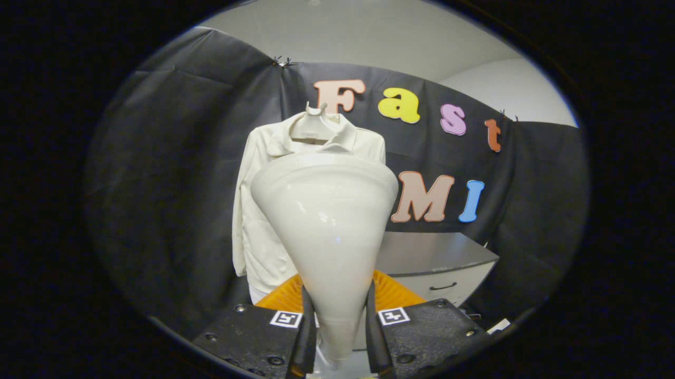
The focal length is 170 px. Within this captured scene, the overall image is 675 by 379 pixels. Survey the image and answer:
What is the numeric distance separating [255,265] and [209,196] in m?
0.349

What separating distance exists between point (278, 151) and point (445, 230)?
989mm

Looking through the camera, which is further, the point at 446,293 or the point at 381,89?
the point at 381,89

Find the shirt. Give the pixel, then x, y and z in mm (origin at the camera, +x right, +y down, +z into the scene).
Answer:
[254, 235], at (-256, 139, 437)

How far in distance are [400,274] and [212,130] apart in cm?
83.9

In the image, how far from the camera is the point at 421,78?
707 millimetres

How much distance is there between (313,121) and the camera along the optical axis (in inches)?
16.62

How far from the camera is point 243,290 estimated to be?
1.848 ft

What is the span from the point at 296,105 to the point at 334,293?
0.939 metres

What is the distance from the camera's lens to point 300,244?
9.5 centimetres

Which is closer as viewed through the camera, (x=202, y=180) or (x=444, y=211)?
(x=202, y=180)

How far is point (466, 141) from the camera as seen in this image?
766mm

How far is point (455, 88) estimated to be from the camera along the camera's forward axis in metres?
0.724

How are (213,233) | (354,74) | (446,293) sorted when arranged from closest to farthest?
(446,293) → (213,233) → (354,74)

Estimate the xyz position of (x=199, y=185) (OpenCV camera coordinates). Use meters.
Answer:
(-0.530, -0.039, 0.457)

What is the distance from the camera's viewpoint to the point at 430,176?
811mm

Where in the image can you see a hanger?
(315, 122)

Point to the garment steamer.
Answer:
(324, 220)

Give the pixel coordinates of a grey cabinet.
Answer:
[437, 263]

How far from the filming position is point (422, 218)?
2.799 feet

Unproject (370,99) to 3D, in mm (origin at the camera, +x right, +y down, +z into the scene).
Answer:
(146, -566, 748)
